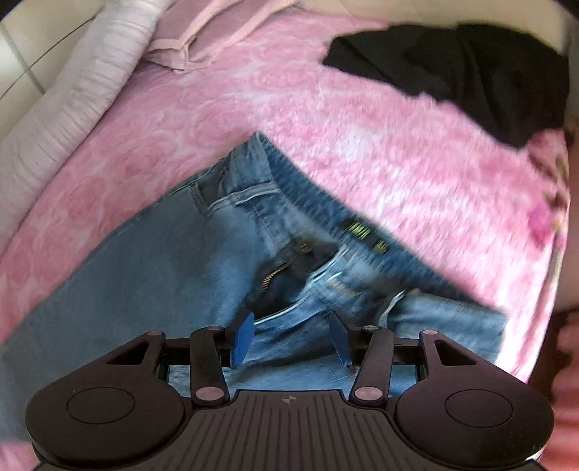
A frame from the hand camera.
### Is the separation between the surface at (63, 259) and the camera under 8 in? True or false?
False.

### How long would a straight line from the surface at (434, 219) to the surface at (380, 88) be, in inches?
Approximately 9.8 in.

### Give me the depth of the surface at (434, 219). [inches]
About 9.9 in.

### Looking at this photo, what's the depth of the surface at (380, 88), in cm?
It's roughly 35.9 cm from the lens.

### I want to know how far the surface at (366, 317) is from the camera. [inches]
Looks like 8.4 in.

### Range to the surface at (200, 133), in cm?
35.7 cm from the camera.

